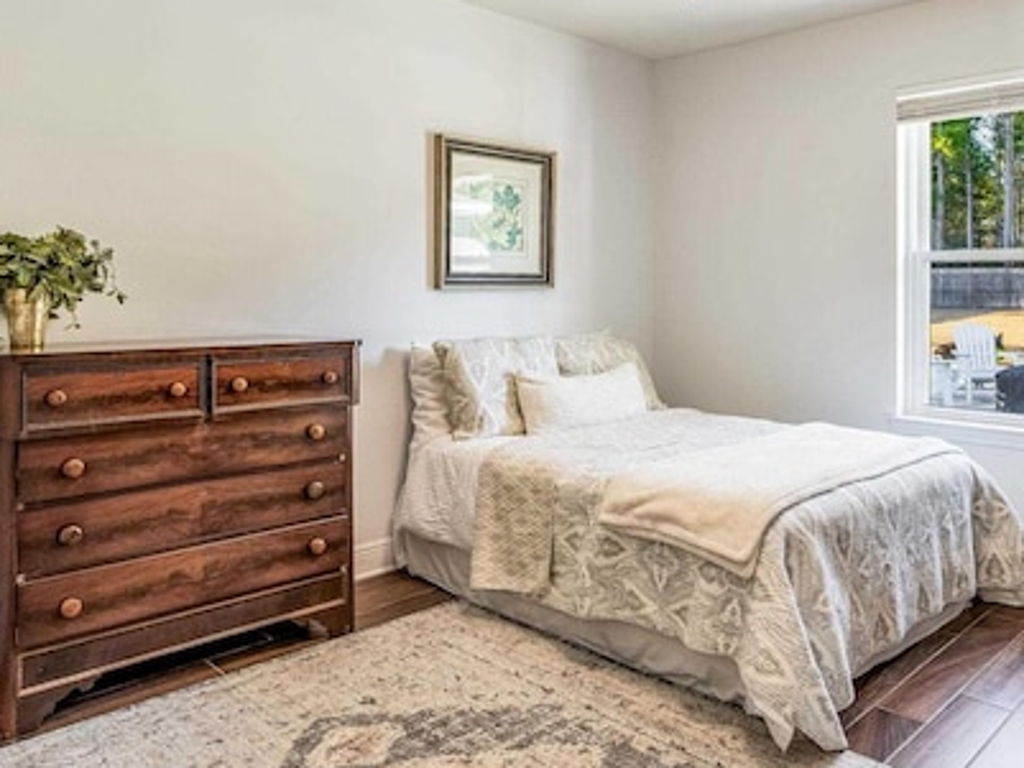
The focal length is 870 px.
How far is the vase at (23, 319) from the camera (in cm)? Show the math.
Endpoints: (26, 288), (26, 351)
Actual size ≈ 16.8 cm
Size in the image = 351 - 288 = 63 px
Depth = focal length * actual size / size in the image = 870 * 16.8 / 63 = 232.0 cm
